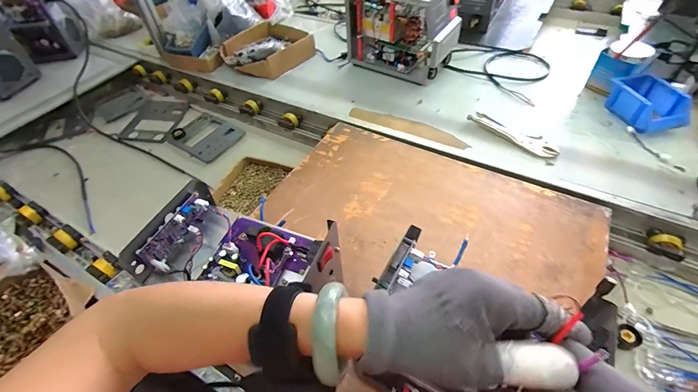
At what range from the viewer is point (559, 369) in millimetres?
208

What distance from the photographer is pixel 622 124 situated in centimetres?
82.1

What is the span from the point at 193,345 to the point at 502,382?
22.5 cm

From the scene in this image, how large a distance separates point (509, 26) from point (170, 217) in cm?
129.0

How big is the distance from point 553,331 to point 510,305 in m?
0.041

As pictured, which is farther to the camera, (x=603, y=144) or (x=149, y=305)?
(x=603, y=144)

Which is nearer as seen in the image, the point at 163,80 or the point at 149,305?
the point at 149,305

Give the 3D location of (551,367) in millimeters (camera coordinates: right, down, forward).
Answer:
(126, 107, 208)

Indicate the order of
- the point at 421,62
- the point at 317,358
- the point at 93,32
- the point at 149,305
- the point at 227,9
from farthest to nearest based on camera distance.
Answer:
the point at 93,32 > the point at 227,9 > the point at 421,62 > the point at 149,305 > the point at 317,358

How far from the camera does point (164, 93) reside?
3.925 feet

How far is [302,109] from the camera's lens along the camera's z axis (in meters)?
0.987

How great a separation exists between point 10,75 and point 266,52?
0.909m

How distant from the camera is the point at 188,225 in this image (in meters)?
0.486

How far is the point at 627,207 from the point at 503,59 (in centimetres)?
60.2

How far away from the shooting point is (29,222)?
0.787m

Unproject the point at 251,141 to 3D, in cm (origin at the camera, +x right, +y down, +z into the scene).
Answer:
(-29.0, -16.1, 99.5)

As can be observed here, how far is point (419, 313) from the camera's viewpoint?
8.90 inches

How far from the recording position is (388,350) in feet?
0.699

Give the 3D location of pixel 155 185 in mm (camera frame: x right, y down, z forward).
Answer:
(-667, -36, 1157)

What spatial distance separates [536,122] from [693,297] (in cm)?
45.5

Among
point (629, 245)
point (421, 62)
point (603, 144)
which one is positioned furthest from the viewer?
point (421, 62)

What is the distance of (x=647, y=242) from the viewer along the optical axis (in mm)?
651

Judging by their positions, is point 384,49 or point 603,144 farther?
point 384,49
